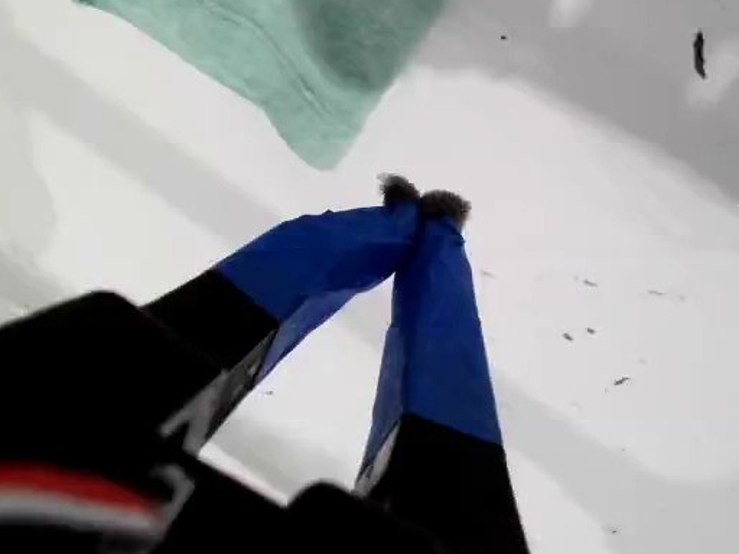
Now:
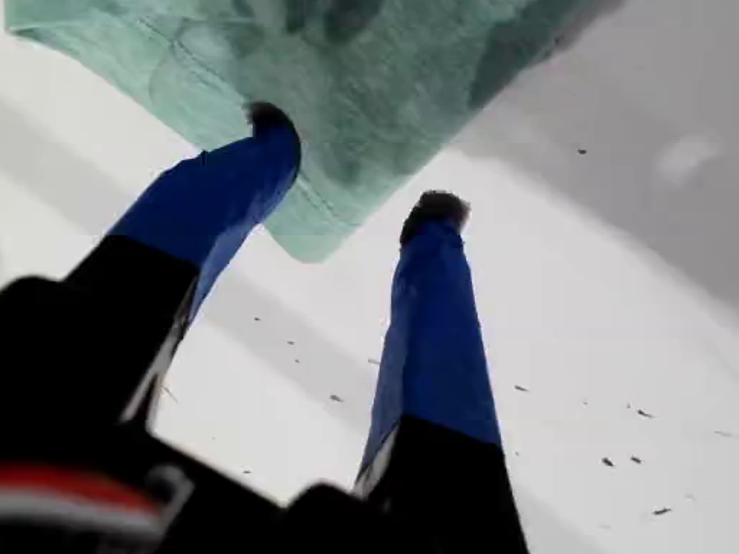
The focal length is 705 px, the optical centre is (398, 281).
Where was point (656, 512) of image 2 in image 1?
[616, 383]
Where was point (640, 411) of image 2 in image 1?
[586, 282]
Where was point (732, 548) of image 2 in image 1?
[686, 411]
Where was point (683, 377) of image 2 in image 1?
[616, 239]
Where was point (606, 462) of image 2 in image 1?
[567, 337]
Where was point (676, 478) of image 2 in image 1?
[626, 343]
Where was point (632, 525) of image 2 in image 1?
[598, 399]
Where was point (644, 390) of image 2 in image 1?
[586, 257]
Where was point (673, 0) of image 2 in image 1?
out of view
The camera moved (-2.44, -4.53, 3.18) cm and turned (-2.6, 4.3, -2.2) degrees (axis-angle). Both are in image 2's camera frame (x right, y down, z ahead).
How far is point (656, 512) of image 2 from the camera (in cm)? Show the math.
Same point in image 1: (616, 383)
Lens distortion: small
With the camera's turn undone = (616, 383) rotated by (2.6, -4.3, 2.2) degrees = (555, 356)
Parallax in y = 356 - 512 = -156 px
Pixels from centre = 356 - 281 = 75 px
Depth = (focal length × move down - pixels from centre × move ahead) / parallax = (705 × (-4.53) - 75 × 3.18) / (-156) = (-3193.65 - 238.5) / (-156) = -3432.15 / (-156) = 22.0 cm
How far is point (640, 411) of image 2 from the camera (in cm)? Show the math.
Same point in image 1: (586, 282)
Lens distortion: small
With the camera's turn undone = (586, 282) rotated by (2.6, -4.3, 2.2) degrees = (531, 256)
Parallax in y = 256 - 411 = -155 px
Pixels from centre = 256 - 281 = -25 px
Depth = (focal length × move down - pixels from centre × move ahead) / parallax = (705 × (-4.53) - (-25) × 3.18) / (-155) = (-3193.65 - (-79.5)) / (-155) = -3114.15 / (-155) = 20.1 cm
